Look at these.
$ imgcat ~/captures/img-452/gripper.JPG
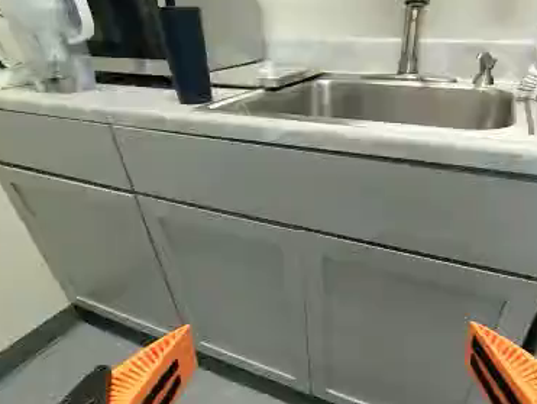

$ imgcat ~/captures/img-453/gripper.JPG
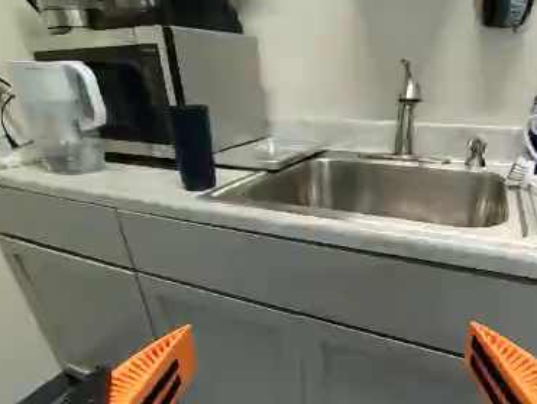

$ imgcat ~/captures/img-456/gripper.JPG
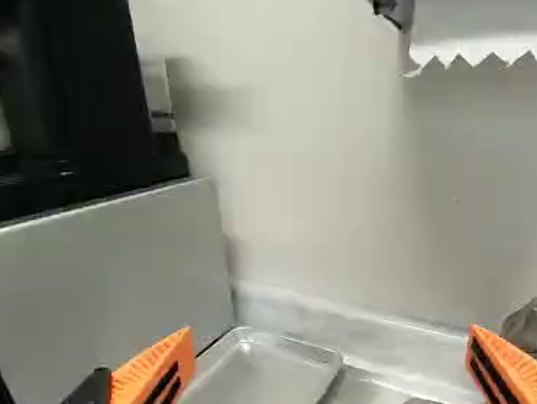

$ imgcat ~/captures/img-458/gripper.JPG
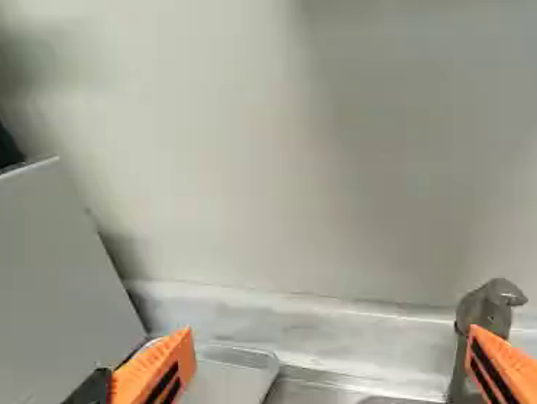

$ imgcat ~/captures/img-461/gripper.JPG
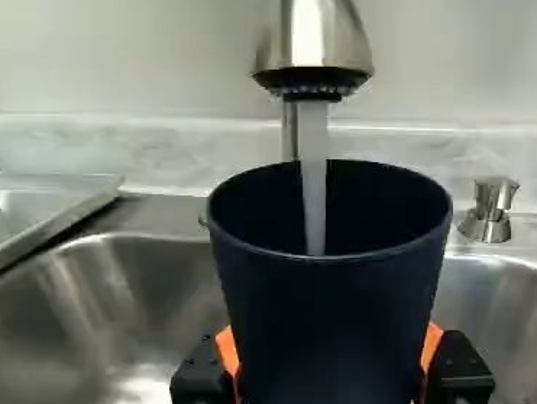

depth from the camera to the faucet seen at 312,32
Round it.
around 0.14 meters

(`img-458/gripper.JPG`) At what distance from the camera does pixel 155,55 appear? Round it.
around 0.44 meters

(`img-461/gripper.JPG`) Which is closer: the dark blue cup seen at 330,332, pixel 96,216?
the dark blue cup seen at 330,332

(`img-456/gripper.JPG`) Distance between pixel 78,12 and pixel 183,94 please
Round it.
around 0.25 meters

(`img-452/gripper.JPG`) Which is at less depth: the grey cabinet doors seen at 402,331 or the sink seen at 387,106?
the grey cabinet doors

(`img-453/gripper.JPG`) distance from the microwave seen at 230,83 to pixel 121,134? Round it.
around 0.33 meters

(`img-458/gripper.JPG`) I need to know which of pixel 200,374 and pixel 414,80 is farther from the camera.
pixel 200,374

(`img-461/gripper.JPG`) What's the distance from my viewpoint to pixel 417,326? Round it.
around 0.09 meters

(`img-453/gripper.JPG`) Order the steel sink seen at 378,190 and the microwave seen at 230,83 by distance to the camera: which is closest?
the steel sink

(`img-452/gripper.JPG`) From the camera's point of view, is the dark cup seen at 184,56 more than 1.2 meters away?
no

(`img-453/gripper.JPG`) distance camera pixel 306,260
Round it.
around 0.61 meters

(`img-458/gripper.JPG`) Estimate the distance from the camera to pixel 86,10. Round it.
around 0.45 meters

